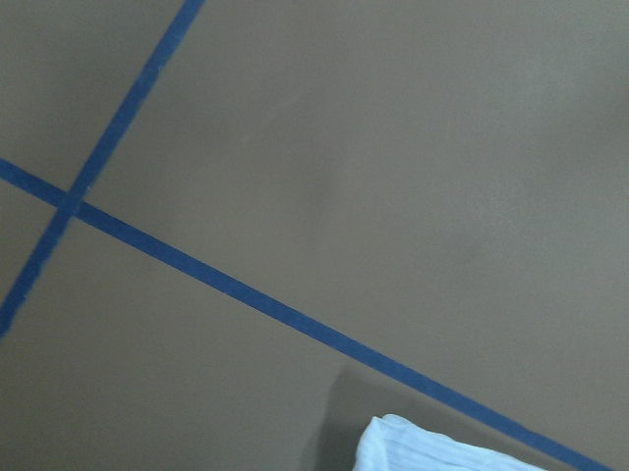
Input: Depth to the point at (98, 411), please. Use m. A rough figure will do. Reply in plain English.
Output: The point at (98, 411) sits about 0.25 metres away.
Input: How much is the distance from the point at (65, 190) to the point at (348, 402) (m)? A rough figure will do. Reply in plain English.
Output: Straight line: 0.20 metres.
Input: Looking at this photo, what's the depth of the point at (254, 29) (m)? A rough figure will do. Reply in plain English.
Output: 0.28 metres from the camera.
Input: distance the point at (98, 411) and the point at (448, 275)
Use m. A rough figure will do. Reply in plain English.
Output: It comes to 0.22 metres.
